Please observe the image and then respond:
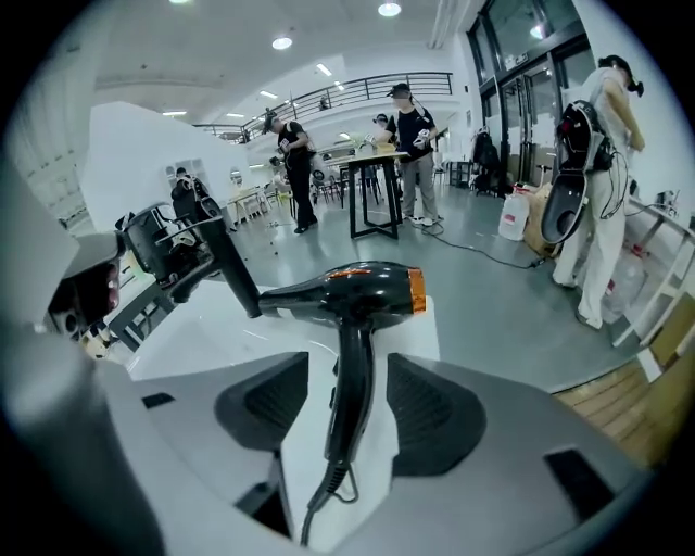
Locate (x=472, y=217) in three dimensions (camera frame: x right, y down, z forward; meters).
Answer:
(1.687, -0.725, 1.799)

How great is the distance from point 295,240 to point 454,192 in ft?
12.243

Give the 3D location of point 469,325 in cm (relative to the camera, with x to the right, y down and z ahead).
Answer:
(62.6, 27.7, 69.2)

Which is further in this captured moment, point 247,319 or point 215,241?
point 247,319

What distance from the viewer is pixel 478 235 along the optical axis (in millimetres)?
1396

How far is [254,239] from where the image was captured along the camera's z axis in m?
2.321

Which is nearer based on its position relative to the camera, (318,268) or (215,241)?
(215,241)

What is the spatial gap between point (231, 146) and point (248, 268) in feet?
16.807

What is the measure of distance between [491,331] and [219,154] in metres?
6.068

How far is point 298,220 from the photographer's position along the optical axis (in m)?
2.189

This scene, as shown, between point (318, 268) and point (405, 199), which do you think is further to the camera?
point (405, 199)

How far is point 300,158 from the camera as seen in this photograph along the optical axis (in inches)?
67.87

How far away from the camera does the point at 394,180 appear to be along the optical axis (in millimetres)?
1442

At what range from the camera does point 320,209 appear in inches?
125.10

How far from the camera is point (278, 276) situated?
130.7cm

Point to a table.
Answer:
(374,184)

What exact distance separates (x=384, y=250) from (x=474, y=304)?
815 mm

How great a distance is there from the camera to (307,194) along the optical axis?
80.28 inches
